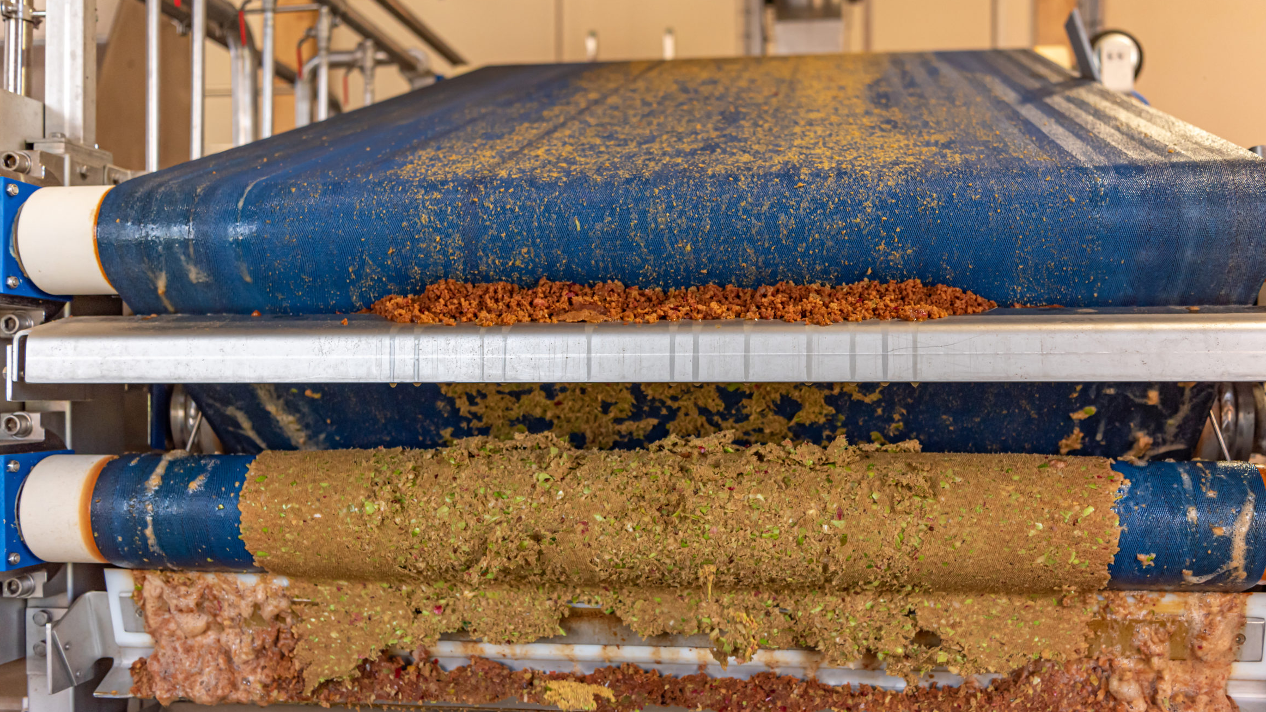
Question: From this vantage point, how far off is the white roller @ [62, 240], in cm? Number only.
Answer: 85.4

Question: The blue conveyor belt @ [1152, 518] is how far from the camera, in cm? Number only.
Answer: 78.9

